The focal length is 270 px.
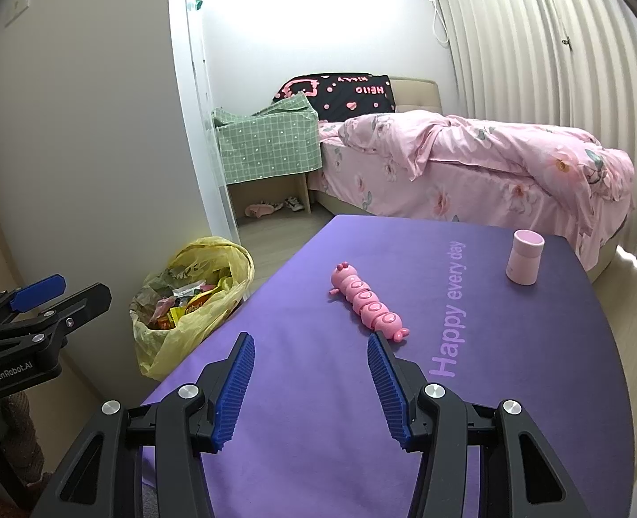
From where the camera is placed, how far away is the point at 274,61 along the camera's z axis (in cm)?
185.5

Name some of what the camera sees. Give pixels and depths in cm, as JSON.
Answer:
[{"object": "pink caterpillar toy", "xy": [365, 303], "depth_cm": 32.1}, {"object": "purple table", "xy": [310, 452], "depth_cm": 18.9}, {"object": "small pink cup", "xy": [524, 258], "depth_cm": 30.6}]

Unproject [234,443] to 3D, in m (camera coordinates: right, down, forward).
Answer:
(-0.076, 0.167, 0.200)

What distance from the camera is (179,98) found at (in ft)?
1.259

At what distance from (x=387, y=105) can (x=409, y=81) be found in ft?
1.529

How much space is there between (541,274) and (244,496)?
47.7 cm

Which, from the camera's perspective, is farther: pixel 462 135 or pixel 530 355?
pixel 462 135

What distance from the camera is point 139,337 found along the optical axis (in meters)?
0.348

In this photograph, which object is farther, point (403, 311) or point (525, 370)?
point (403, 311)

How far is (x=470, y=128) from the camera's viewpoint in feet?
2.152

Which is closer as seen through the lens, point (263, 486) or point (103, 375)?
point (263, 486)

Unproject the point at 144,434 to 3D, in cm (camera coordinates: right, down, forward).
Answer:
(-5.2, 5.2, 5.7)

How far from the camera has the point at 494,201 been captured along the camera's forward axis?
60.7 cm

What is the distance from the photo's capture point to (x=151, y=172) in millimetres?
424

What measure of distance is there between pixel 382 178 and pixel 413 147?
13.81 inches

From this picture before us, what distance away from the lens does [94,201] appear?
1.291 feet

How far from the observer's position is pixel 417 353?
266 millimetres

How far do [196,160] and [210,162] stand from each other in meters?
0.277
